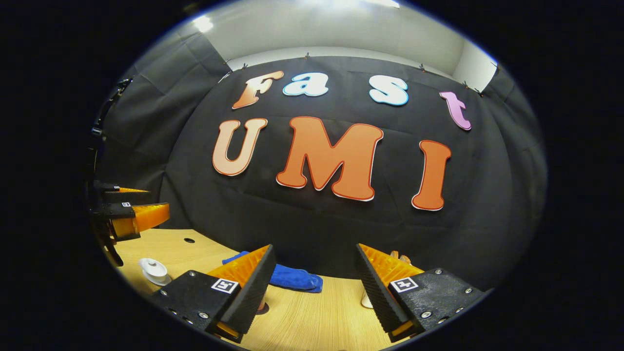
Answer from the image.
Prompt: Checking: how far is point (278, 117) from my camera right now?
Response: roughly 55.4 centimetres

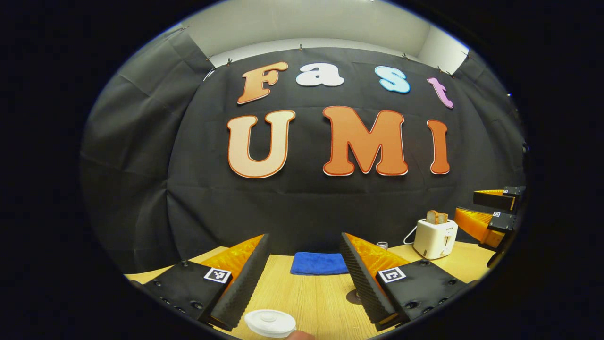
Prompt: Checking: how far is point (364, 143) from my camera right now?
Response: roughly 53.7 centimetres

